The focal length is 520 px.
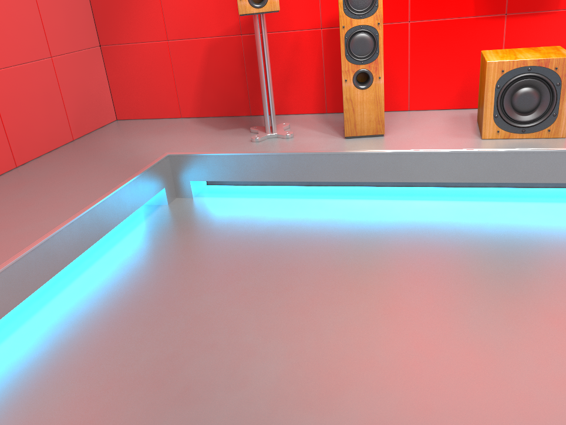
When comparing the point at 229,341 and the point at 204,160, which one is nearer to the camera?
the point at 229,341

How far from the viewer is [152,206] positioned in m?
2.77

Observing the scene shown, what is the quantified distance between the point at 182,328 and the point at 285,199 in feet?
3.64

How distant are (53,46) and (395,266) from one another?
7.81 ft

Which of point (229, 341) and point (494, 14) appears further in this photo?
point (494, 14)

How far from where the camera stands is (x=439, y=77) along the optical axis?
2993 mm

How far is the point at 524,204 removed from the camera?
7.76 ft

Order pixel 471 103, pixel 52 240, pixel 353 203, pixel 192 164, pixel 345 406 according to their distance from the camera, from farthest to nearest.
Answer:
pixel 471 103 > pixel 192 164 > pixel 353 203 > pixel 52 240 > pixel 345 406

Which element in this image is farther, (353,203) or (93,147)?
(93,147)

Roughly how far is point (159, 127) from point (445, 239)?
2012 mm

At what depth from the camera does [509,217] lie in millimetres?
2258

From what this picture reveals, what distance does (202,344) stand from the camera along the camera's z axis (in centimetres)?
164

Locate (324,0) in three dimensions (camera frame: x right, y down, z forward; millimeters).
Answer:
(236, -1210, 2985)

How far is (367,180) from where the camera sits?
252cm

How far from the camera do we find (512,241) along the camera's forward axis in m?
2.06

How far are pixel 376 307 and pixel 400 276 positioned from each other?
0.71ft

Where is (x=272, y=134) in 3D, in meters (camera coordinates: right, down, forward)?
(-0.06, -0.43, 2.84)

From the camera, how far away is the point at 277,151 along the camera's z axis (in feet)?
8.53

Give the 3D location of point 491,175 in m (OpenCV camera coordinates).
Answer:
(0.94, -0.17, 2.36)

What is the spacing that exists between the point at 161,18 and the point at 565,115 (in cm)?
237

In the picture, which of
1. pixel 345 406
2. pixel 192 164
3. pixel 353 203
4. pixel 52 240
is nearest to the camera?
pixel 345 406

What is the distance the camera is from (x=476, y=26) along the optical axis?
9.31 ft

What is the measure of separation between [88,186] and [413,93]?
1878mm
